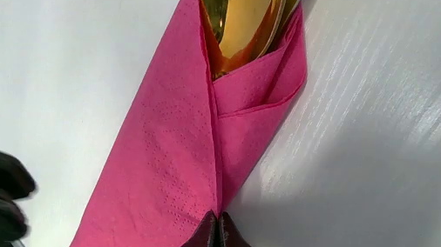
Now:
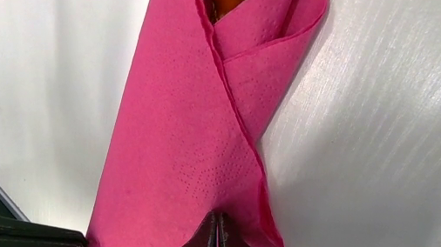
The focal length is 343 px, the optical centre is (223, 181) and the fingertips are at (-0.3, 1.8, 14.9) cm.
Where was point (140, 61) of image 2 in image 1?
[138, 108]
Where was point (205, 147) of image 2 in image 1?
[198, 184]
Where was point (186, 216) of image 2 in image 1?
[172, 241]
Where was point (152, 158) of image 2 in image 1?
[143, 192]
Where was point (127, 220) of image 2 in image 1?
out of view
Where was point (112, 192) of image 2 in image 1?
[99, 220]
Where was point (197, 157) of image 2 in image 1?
[189, 192]
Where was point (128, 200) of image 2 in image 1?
[114, 229]
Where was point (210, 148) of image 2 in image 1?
[202, 186]
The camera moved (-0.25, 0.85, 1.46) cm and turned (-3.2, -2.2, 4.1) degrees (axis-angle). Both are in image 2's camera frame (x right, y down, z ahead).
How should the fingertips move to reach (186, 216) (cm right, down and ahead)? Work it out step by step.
Same point in image 1: (172, 241)
Lens distortion: small
Corrected for the turn = (172, 241) rotated by (3.2, 2.2, -4.1) degrees = (189, 224)
Parallax in y = 224 - 216 = 8 px, too small to triangulate
Estimated depth ≈ 15.6 cm
Right of the camera = (x - centre x) * depth / focal length = (186 - 223) * 15.6 / 343 = -1.7 cm
Down from the camera = (y - centre y) * depth / focal length = (216 - 181) * 15.6 / 343 = 1.6 cm
Offset = (right, down, depth) - fingertips = (-1.7, 1.6, 15.6) - (-0.3, 1.8, 14.9) = (-1.4, -0.2, 0.7) cm
Would closing now pinch that exact spot? maybe
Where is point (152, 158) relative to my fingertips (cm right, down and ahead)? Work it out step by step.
Same point in image 1: (143, 192)
Lens distortion: small
Corrected for the turn = (143, 192) rotated by (3.2, 2.2, -4.1) degrees = (157, 178)
Parallax in y = 178 - 158 = 20 px
Pixels from centre = 178 - 181 = -3 px
Depth = (focal length * move down - pixels from centre * move ahead) / parallax = (343 * 0.85 - (-3) * 1.46) / 20 = (291.55 - (-4.38)) / 20 = 295.93 / 20 = 14.8 cm
Right of the camera = (x - centre x) * depth / focal length = (152 - 223) * 14.8 / 343 = -3.1 cm
Down from the camera = (y - centre y) * depth / focal length = (158 - 181) * 14.8 / 343 = -1.0 cm
Offset = (right, down, depth) - fingertips = (-3.1, -1.0, 14.8) - (-0.3, 1.8, 14.9) = (-2.8, -2.8, -0.1) cm
Would closing now pinch that exact spot? no
